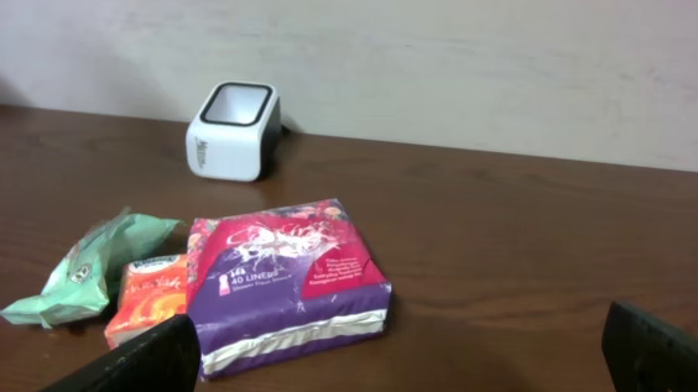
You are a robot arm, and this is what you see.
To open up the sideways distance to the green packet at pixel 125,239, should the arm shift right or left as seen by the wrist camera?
right
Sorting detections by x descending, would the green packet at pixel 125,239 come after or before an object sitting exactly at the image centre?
after
